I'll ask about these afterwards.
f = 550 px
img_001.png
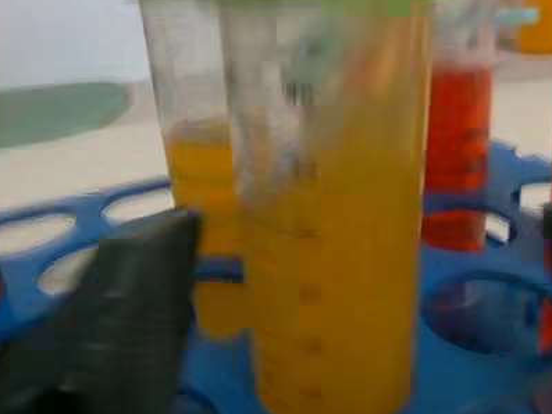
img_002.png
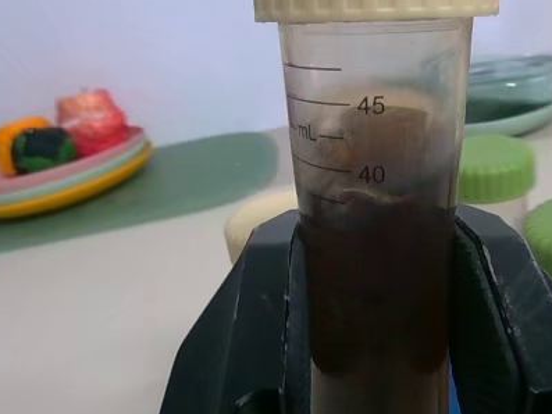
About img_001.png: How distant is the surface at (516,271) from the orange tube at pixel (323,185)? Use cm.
Approx. 6.4 centimetres.
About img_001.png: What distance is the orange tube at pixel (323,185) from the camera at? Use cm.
Approx. 7.8 centimetres.
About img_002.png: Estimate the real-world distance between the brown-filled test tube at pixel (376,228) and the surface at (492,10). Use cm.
Approx. 3.4 centimetres.
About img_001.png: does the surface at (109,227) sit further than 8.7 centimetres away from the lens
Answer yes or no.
Yes.
